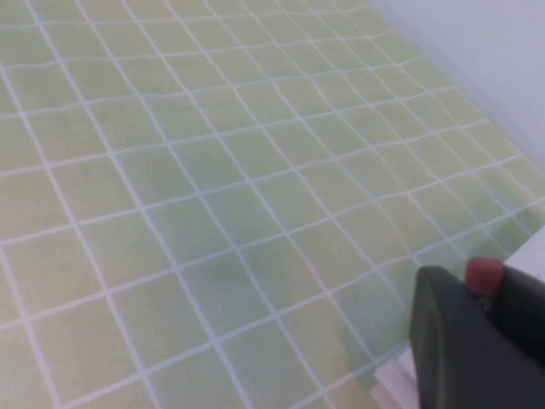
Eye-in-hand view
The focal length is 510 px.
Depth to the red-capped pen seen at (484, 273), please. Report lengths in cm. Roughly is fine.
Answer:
11 cm
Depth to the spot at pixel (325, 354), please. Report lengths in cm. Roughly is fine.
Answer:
28 cm
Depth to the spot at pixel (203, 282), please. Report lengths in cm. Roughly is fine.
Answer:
29 cm
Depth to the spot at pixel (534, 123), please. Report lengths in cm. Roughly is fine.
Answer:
48 cm
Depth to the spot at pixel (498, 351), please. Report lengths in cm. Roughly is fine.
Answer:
8 cm
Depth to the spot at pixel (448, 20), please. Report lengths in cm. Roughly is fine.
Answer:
52 cm
